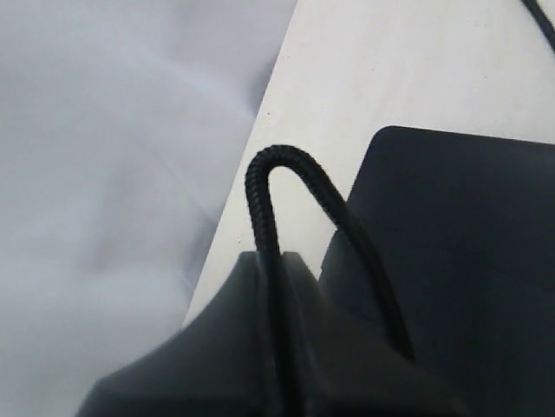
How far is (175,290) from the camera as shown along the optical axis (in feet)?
1.478

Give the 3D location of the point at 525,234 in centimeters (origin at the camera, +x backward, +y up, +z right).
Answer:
(-19.0, -2.0, 11.0)

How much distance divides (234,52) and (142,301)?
27.5 centimetres

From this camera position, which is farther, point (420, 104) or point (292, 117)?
point (292, 117)

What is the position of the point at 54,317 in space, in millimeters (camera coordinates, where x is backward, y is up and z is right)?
(-372, -111, -191)

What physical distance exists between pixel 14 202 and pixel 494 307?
0.342m

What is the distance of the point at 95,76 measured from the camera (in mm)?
368

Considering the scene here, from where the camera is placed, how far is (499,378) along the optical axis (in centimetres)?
17.9

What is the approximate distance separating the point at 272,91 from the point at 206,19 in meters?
0.099

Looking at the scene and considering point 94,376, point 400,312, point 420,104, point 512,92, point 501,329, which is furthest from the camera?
point 94,376

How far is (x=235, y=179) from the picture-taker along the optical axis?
467mm

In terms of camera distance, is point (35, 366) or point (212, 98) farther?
point (212, 98)

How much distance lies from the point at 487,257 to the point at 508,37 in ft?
0.576

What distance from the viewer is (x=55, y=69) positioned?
34.7cm

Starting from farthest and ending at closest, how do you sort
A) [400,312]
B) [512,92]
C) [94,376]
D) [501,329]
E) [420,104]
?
[94,376], [420,104], [512,92], [400,312], [501,329]

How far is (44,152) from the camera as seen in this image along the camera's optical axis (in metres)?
0.350

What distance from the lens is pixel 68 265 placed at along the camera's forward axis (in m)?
0.375

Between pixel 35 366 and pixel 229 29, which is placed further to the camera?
pixel 229 29

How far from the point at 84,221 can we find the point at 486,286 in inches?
12.74

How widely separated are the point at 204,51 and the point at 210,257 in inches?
8.37

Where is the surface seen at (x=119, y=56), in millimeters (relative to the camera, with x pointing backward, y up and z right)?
(-379, 117, -138)

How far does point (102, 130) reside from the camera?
1.241 ft

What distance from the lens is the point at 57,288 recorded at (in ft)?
1.218
